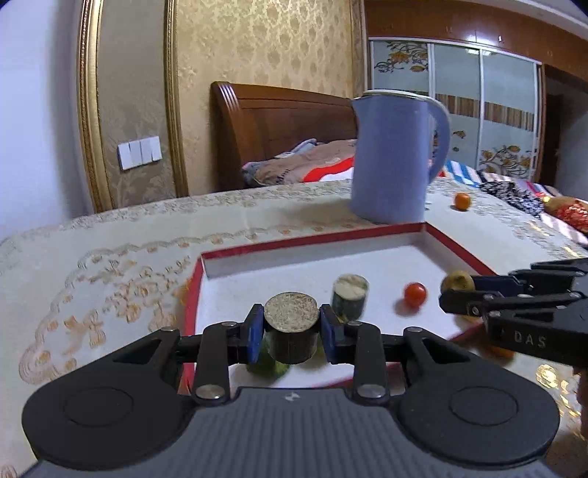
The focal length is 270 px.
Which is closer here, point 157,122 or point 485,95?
point 157,122

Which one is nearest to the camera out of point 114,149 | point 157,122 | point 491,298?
point 491,298

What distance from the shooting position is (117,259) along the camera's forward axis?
36.2 cm

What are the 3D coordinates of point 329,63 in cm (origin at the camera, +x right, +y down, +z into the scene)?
(33.5, -157.5, 201.3)

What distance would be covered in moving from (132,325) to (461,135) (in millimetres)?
3741

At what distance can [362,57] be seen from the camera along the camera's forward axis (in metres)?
2.459

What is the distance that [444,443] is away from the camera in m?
0.038

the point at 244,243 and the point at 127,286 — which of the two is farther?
the point at 244,243

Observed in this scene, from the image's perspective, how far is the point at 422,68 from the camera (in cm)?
268.9

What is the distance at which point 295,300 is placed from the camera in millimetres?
152

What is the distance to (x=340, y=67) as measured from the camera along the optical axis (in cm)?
218.9

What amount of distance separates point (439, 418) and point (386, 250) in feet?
1.099

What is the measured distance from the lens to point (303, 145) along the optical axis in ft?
5.164

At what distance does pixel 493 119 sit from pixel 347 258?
140.17 inches

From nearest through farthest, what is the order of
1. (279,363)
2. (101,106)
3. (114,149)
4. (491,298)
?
1. (491,298)
2. (279,363)
3. (101,106)
4. (114,149)

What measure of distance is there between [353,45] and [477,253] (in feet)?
9.407

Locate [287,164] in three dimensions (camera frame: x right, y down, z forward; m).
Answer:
(-0.019, -0.356, 1.192)

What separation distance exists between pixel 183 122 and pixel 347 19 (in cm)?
238.1

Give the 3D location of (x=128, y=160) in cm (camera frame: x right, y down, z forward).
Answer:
(-56.1, -28.8, 79.9)

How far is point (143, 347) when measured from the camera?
0.264 feet

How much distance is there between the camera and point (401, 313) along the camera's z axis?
25.8cm

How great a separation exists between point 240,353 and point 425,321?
214 millimetres

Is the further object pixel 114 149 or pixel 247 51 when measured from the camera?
pixel 247 51
